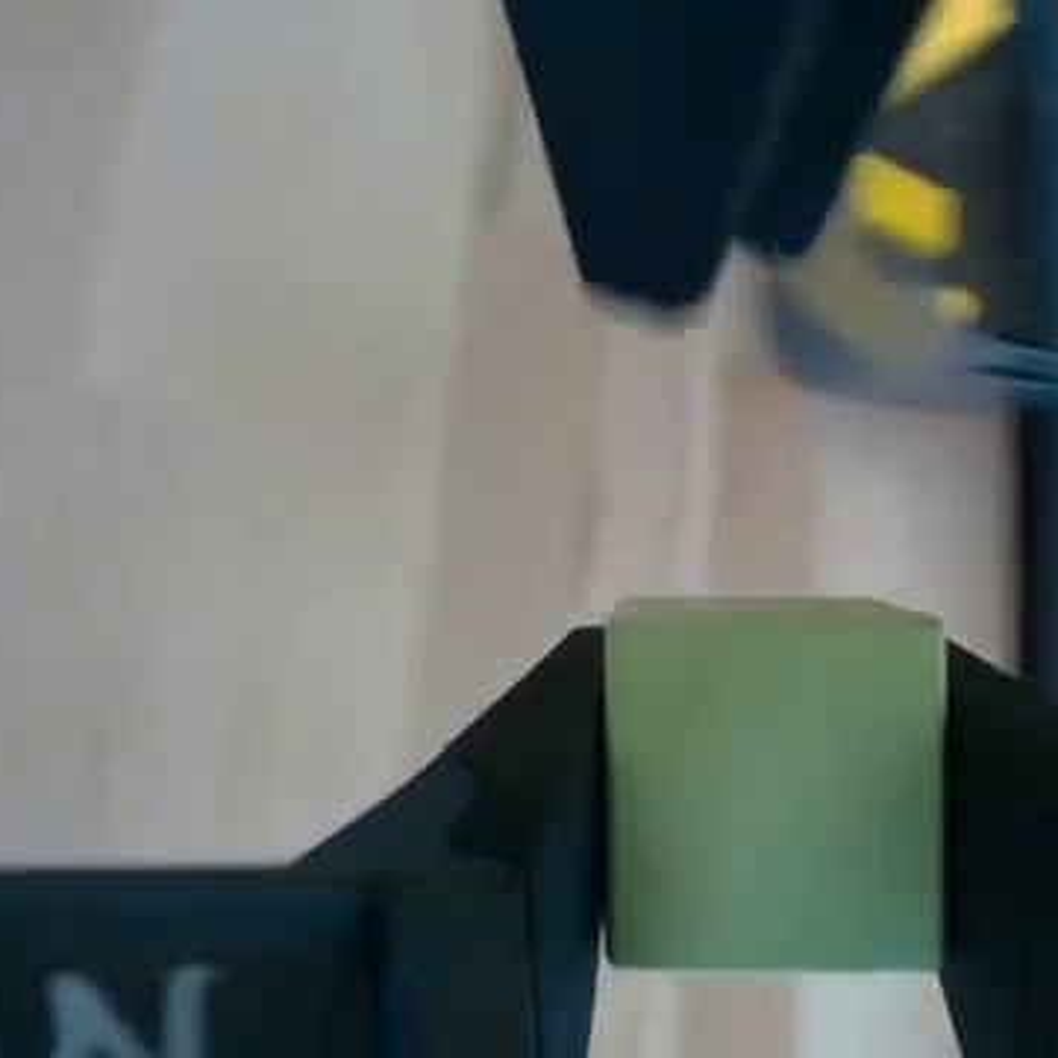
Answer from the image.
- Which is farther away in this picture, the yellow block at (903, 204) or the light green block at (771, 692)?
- the yellow block
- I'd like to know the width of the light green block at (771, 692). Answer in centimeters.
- 2.9 cm
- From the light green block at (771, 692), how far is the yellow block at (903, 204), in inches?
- 12.6 in
